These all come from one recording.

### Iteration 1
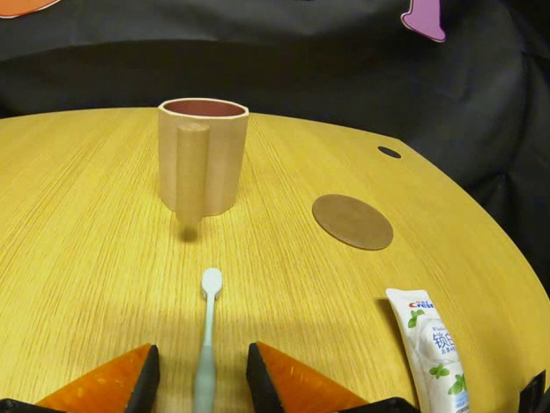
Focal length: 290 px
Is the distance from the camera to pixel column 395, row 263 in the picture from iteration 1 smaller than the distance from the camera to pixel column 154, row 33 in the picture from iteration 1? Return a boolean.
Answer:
True
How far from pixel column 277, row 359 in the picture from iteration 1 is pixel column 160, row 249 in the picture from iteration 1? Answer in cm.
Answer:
12.6 cm or so.

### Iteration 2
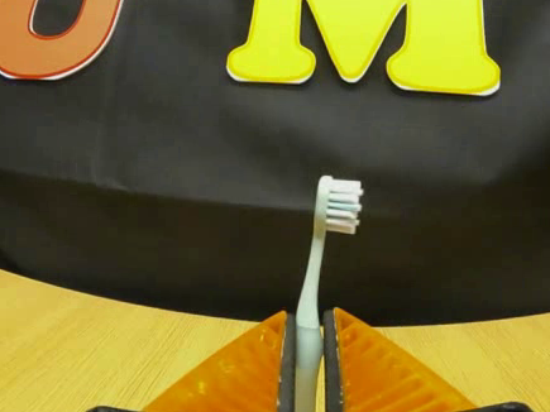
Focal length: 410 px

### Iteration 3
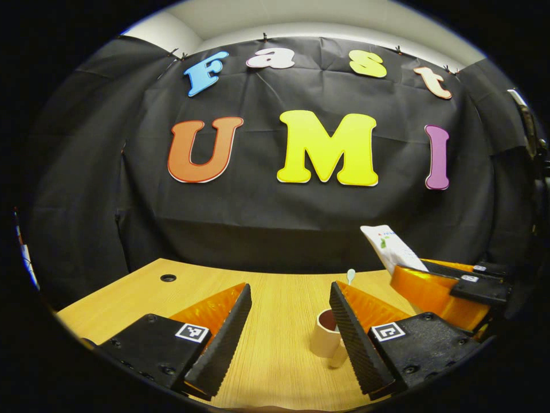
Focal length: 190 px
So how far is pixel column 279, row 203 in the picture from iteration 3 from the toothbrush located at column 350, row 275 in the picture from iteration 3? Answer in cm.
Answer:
Around 35.8 cm.

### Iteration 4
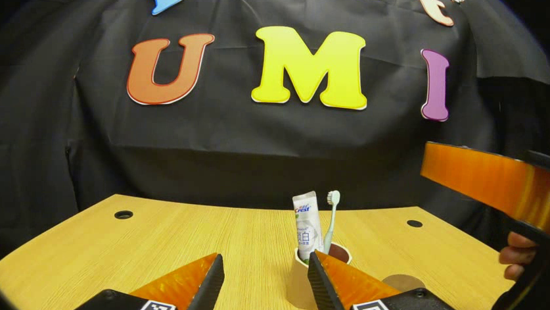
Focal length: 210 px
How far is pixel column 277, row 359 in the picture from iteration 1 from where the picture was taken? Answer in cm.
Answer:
It's 11.9 cm away.
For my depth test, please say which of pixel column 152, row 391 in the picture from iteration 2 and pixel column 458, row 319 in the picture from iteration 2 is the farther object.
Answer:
Pixel column 458, row 319 in the picture from iteration 2 is further away.
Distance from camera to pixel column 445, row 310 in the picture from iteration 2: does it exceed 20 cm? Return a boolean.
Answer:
True
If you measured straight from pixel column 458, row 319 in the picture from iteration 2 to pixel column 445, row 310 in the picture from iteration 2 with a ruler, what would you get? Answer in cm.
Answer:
approx 2.7 cm
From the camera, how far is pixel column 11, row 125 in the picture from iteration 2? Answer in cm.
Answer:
Pixel column 11, row 125 in the picture from iteration 2 sits about 47.4 cm away.
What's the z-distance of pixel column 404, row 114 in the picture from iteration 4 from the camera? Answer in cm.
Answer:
Estimated at 57.3 cm.
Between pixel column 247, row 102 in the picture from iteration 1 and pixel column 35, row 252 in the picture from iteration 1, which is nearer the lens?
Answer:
Pixel column 35, row 252 in the picture from iteration 1 is closer.
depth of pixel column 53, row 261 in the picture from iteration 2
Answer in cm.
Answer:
That's 50.6 cm.
